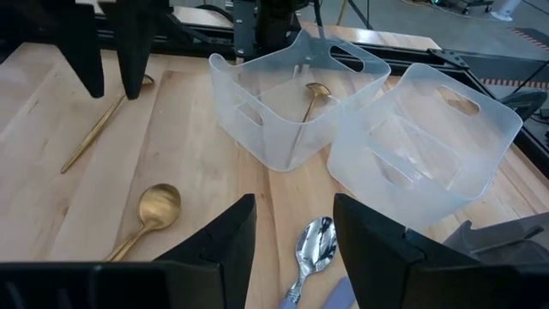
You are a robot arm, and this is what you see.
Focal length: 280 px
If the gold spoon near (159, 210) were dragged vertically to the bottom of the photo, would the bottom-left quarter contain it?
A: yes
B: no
A

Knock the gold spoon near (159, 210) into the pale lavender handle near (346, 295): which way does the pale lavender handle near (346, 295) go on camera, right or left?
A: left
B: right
B

